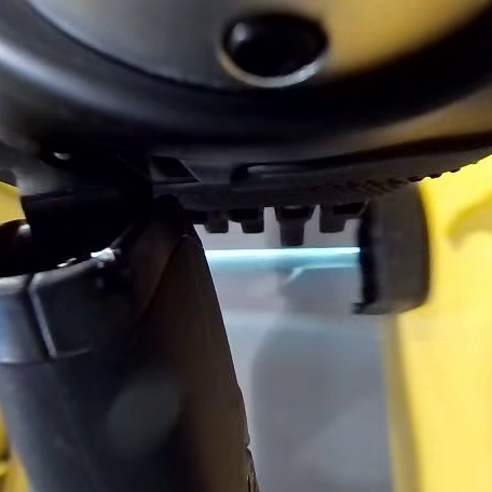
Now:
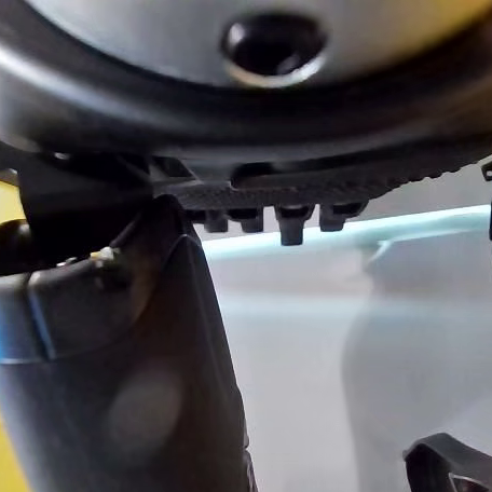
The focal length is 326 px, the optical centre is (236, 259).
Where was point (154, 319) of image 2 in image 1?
on the gripper
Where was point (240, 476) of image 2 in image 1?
on the gripper
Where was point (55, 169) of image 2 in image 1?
on the gripper
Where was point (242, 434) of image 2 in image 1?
on the gripper
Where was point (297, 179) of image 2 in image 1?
on the gripper
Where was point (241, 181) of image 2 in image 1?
on the gripper
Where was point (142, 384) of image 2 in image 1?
on the gripper
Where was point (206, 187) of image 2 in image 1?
on the gripper
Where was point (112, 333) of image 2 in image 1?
on the gripper
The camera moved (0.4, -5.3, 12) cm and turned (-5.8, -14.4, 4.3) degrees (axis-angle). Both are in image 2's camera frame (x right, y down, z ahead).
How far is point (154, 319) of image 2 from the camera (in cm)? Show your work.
Same point in image 1: it moves with the camera, so can't triangulate
Depth ≈ 6.3 cm
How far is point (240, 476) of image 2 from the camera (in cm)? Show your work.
Same point in image 1: it moves with the camera, so can't triangulate
Depth ≈ 8.2 cm
